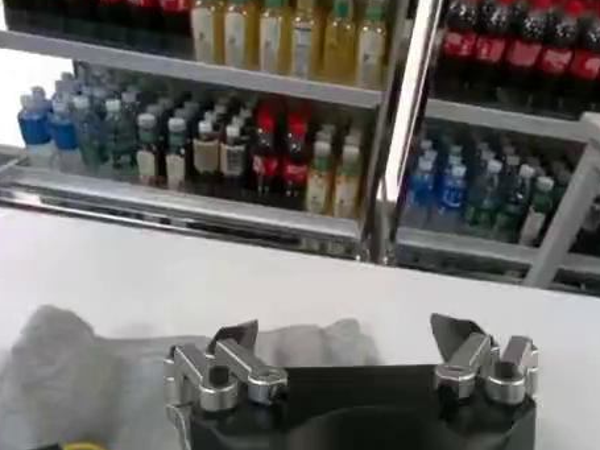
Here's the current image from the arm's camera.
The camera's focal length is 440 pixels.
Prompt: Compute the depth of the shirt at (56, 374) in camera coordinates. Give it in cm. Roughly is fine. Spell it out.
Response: twenty-one centimetres

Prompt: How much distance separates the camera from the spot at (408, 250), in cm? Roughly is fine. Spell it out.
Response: one hundred five centimetres

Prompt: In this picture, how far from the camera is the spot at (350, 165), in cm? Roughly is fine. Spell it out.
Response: one hundred six centimetres

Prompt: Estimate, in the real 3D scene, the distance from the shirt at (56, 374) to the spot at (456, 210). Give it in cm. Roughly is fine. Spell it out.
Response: one hundred one centimetres

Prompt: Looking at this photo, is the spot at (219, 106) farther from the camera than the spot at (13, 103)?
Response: nope

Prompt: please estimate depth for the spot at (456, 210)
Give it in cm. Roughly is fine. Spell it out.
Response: one hundred seven centimetres

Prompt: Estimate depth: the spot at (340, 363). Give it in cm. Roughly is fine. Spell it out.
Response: twenty-three centimetres

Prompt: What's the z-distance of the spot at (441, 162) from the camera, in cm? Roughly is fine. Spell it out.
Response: one hundred nine centimetres

